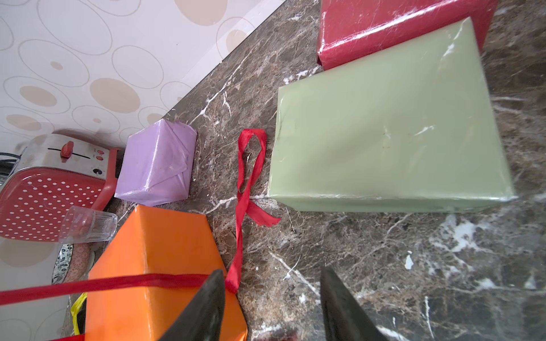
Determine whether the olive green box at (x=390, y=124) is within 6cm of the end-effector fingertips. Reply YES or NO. NO.
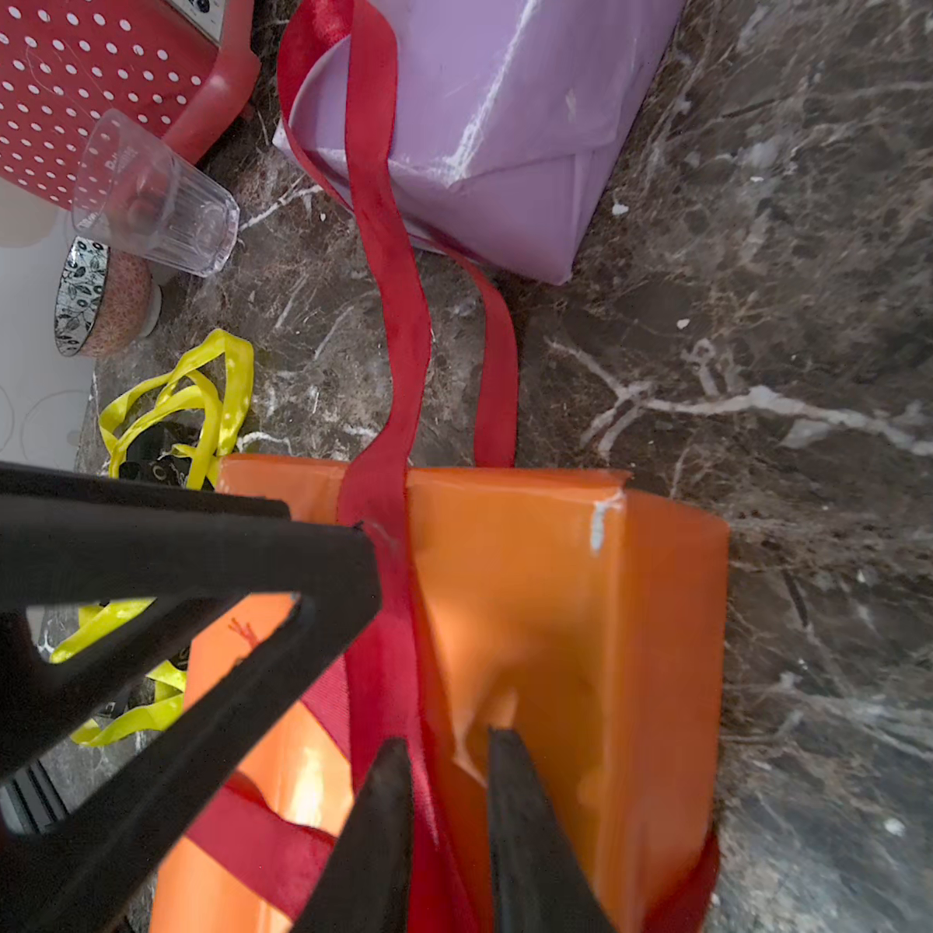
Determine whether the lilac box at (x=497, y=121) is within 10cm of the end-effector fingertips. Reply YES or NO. NO.
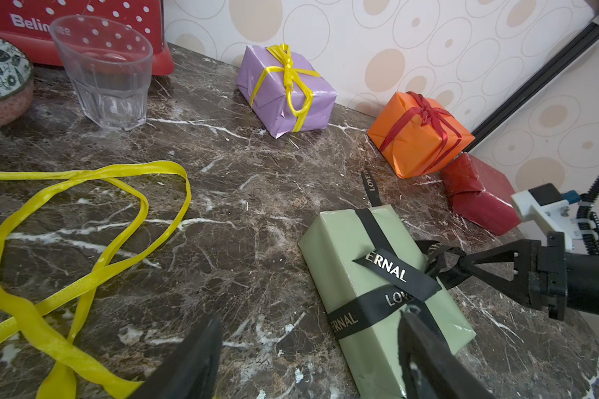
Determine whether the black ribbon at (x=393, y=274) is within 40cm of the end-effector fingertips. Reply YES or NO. YES.
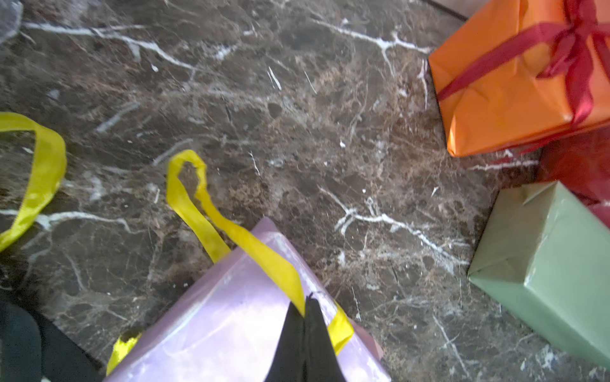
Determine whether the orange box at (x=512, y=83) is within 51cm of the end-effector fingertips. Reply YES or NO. YES.
